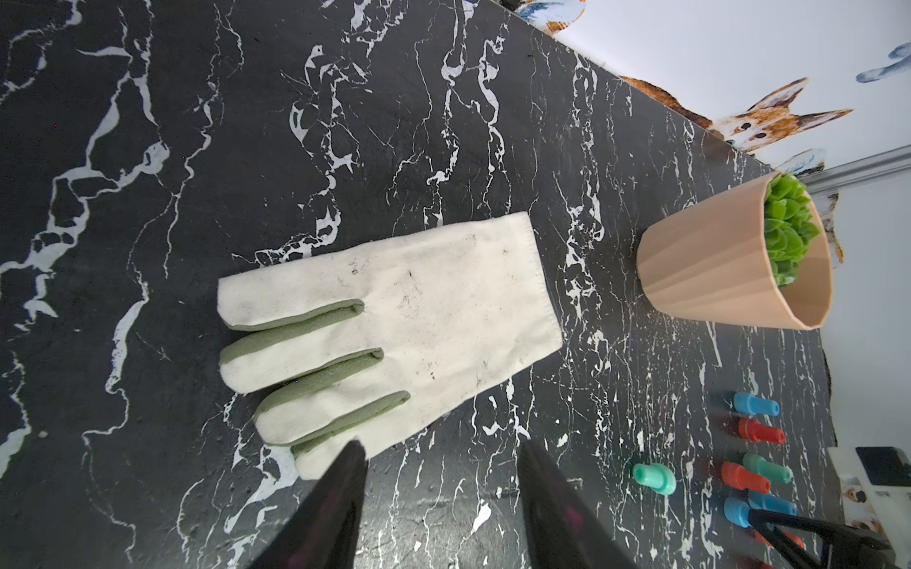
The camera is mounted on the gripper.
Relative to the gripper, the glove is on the left.
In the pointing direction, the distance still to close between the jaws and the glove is 13.2 centimetres.
